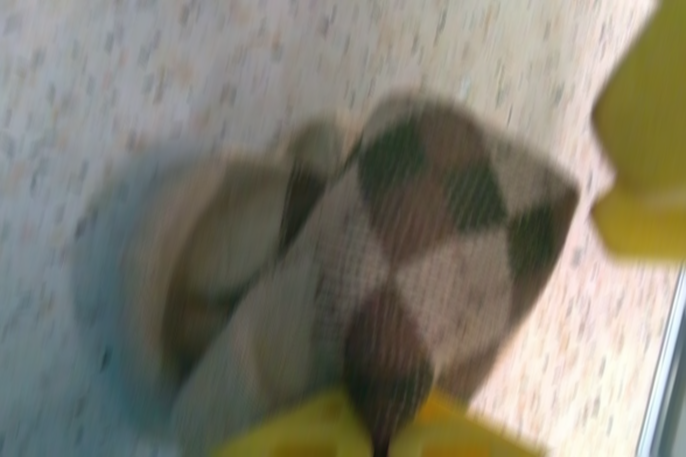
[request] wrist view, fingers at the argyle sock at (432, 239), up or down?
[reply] up
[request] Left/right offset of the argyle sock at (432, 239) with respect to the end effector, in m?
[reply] right 0.009
